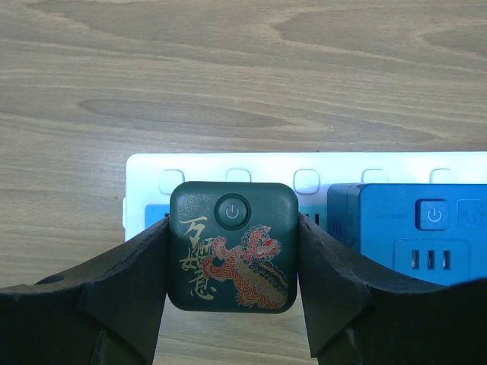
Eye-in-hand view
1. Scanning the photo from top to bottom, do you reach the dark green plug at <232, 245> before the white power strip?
no
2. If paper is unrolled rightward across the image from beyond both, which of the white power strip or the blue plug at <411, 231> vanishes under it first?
the white power strip
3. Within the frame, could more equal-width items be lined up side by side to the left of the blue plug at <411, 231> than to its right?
yes
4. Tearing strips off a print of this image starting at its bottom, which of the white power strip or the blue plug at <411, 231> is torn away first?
the blue plug
